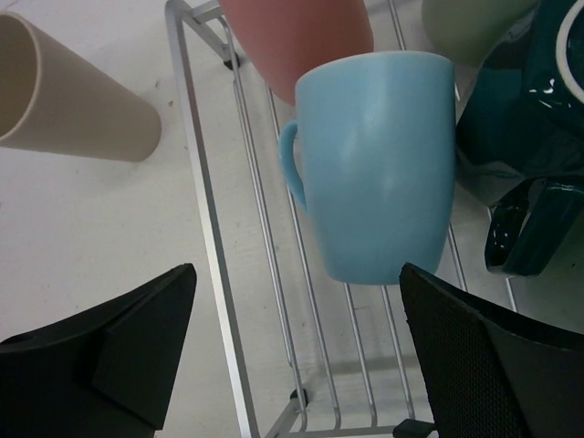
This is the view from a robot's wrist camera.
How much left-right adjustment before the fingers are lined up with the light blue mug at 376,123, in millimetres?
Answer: Right 35 mm.
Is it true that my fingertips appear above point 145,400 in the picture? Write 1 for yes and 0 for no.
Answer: 1.
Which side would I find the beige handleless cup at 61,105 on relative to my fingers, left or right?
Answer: Left.
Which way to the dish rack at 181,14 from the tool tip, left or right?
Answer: Left.
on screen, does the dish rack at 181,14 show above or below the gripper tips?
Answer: Above.
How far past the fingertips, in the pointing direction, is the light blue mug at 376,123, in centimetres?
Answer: 5.1 cm.
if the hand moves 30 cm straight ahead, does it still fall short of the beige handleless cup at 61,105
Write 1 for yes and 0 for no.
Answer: 0
